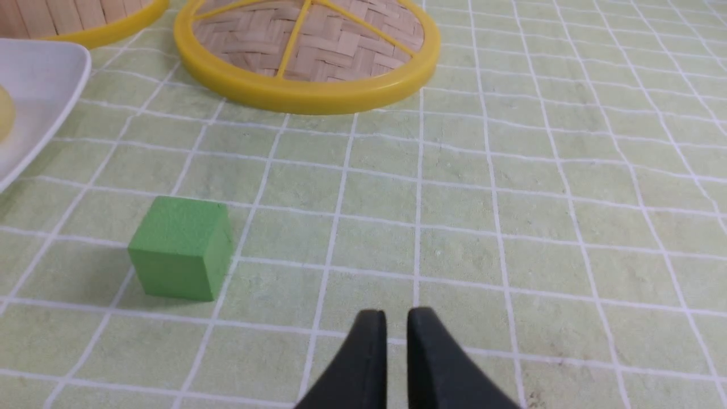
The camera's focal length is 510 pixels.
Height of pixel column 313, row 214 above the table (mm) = 0
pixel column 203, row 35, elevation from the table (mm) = 16
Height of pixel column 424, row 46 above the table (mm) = 15
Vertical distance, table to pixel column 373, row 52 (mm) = 21
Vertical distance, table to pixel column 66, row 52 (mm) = 22
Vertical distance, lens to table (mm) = 209
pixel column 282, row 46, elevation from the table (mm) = 24
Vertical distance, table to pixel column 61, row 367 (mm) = 0
